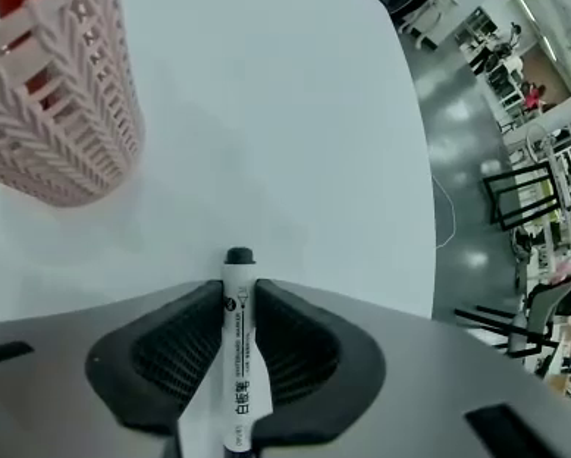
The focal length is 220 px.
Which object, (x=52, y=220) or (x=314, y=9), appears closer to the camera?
(x=52, y=220)

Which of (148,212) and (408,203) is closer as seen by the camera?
(148,212)

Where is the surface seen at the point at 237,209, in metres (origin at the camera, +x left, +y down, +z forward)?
(0.029, -0.011, 0.132)

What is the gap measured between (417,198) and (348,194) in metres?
0.09

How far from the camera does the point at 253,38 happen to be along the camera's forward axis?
15.3 cm

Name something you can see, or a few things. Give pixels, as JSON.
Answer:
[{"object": "pen holder", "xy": [25, 109]}, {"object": "marker", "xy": [237, 379]}]

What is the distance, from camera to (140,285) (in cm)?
11.5

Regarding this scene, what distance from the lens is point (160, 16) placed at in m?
0.12

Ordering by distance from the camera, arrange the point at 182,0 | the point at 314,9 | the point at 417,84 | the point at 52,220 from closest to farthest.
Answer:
the point at 52,220 < the point at 182,0 < the point at 314,9 < the point at 417,84

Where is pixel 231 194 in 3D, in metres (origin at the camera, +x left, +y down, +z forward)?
(0.033, -0.020, 0.131)

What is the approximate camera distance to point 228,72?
13.8cm

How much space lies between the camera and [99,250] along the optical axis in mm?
96

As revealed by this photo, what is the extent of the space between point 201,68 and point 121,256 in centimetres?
14.3

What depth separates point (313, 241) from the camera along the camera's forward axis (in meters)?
0.15

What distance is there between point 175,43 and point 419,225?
0.27 m

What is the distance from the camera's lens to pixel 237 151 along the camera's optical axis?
0.14 metres

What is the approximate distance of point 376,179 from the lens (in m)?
0.18

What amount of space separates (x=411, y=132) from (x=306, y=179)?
159 mm
